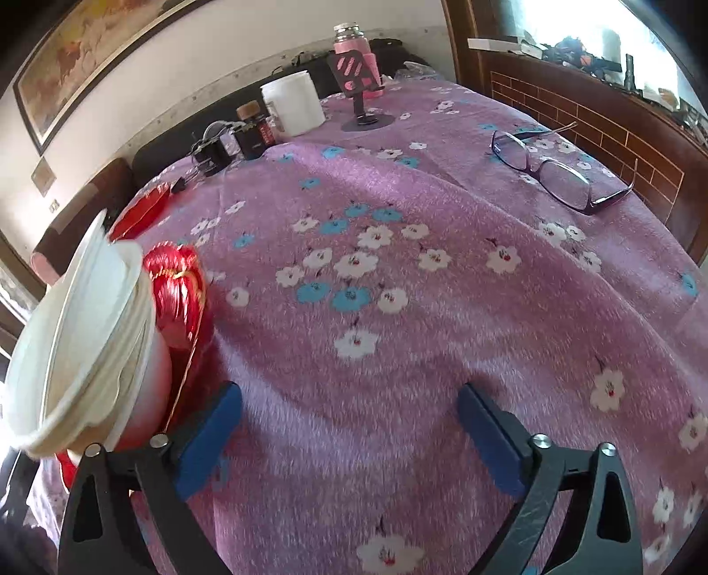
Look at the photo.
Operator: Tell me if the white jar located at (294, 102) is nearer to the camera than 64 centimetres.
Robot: yes
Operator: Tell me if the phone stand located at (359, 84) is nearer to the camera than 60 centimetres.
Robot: yes
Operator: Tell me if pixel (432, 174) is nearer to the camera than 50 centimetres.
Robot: yes
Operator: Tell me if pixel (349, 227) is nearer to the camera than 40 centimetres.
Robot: yes
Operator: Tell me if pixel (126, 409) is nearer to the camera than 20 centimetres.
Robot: yes
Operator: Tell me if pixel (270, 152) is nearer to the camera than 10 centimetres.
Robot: no
